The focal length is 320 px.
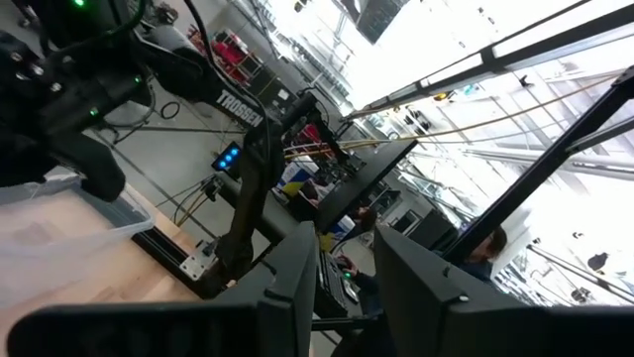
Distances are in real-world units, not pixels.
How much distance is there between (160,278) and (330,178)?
89.9 centimetres

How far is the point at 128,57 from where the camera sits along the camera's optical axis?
312 mm

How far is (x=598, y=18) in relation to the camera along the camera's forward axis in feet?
3.956

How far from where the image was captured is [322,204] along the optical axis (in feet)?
4.362

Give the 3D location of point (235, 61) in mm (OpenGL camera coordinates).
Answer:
(-1271, 1795, -4804)

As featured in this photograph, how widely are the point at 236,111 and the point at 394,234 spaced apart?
38.6cm

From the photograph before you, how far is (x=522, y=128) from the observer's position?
3620mm

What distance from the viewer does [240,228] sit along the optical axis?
659mm

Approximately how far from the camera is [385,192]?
4.748 m

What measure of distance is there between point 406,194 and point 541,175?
4150mm

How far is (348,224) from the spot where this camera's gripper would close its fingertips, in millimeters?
1435

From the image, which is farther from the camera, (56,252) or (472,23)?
(472,23)

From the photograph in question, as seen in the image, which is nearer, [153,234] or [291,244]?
[291,244]

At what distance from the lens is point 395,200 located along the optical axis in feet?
15.591

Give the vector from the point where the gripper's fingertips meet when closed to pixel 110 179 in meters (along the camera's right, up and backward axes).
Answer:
(-0.184, 0.020, -0.154)

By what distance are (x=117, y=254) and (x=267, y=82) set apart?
4578 millimetres

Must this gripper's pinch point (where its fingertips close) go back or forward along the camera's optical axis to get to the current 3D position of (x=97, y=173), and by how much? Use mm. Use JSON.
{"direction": "forward", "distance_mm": 141}

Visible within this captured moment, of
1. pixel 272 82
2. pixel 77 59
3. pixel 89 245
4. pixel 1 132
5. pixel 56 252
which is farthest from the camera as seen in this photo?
pixel 272 82

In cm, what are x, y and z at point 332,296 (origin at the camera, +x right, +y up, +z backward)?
(4.2, -38.5, -107.7)

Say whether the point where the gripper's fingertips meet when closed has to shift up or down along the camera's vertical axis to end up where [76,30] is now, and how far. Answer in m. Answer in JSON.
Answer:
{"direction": "up", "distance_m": 0.146}

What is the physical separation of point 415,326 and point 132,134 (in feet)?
12.612

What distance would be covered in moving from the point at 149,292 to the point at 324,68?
190.24 inches

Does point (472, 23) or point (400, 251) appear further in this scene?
point (472, 23)

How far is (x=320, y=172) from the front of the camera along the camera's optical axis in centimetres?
142.5

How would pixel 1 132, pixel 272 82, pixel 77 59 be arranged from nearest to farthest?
pixel 1 132 < pixel 77 59 < pixel 272 82

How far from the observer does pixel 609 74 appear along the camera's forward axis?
2.369 meters

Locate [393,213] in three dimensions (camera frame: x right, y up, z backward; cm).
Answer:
(108.9, -47.4, -472.9)
